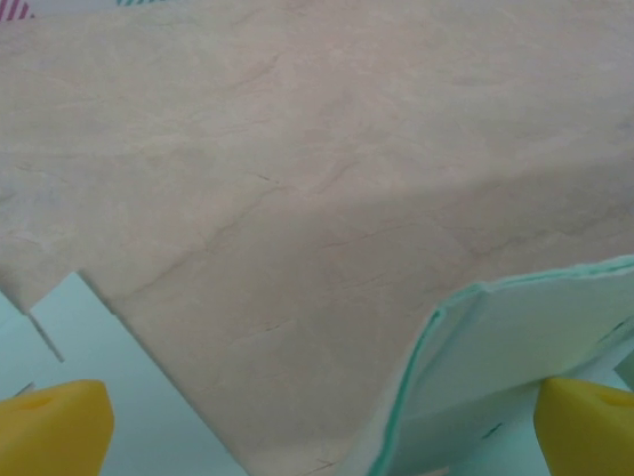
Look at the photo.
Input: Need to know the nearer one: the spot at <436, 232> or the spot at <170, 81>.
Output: The spot at <436, 232>
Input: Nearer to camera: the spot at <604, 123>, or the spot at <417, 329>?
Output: The spot at <417, 329>
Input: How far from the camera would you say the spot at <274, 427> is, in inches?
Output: About 9.4 inches
